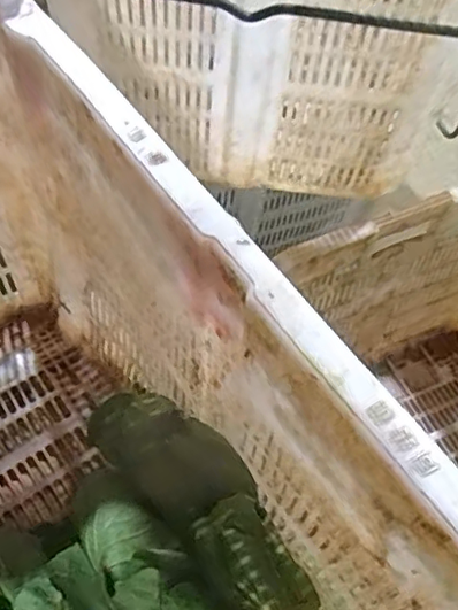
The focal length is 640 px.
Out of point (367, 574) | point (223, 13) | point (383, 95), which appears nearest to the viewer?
point (367, 574)

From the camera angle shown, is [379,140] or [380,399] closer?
[380,399]

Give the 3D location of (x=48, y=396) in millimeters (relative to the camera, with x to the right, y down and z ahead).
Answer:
(-188, 96, 648)

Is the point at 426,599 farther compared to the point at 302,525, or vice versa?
the point at 302,525

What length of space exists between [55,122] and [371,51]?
333 mm

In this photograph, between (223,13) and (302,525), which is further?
(223,13)

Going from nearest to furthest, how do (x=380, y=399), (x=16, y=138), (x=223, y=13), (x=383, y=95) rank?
(x=380, y=399) < (x=16, y=138) < (x=223, y=13) < (x=383, y=95)

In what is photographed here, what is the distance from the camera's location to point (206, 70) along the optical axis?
0.671 metres

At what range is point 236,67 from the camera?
664 millimetres

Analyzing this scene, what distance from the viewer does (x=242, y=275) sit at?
324 mm

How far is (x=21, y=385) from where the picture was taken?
65.6 centimetres

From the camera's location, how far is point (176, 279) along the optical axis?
0.397m

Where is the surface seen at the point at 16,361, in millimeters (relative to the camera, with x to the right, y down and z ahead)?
(-229, 62, 673)

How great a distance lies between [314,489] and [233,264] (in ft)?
0.487

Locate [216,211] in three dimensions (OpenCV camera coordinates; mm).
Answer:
(-7, -48, 345)

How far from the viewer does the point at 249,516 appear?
0.476m

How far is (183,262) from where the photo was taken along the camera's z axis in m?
0.371

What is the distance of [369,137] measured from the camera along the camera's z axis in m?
0.738

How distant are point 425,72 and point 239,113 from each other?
186 mm

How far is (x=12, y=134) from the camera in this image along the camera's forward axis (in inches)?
21.44

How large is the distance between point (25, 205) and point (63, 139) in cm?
15.9

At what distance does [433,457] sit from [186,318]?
0.192 meters

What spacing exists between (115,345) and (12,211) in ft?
0.530
